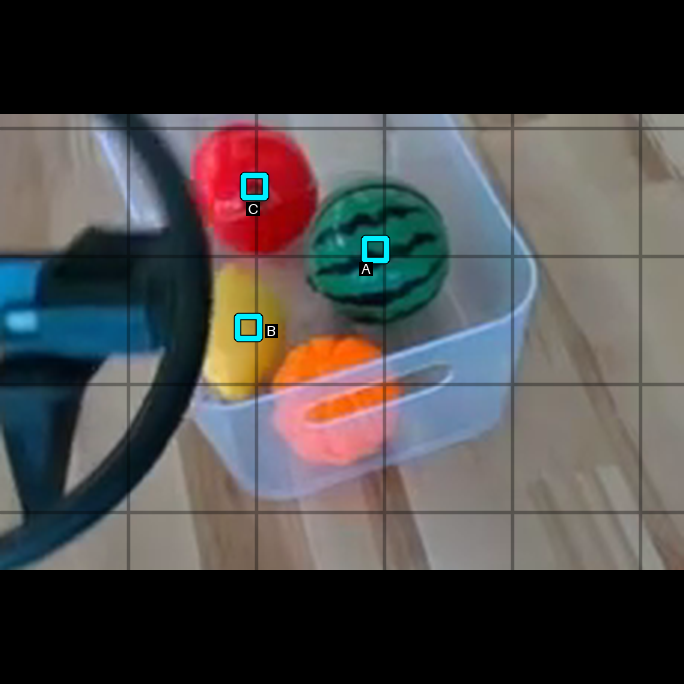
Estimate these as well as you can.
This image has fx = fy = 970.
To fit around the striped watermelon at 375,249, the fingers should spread 5.9 centimeters.
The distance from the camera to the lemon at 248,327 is 39.9 centimeters.
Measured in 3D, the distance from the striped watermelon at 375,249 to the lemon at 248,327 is 6.2 centimeters.
